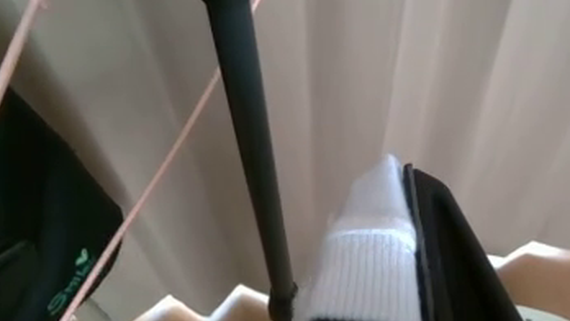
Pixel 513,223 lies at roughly 1.20 meters from the camera.
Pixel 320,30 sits 0.78 meters from the camera.
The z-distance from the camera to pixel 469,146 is 0.97 meters.
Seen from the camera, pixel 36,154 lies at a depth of 0.56 meters.
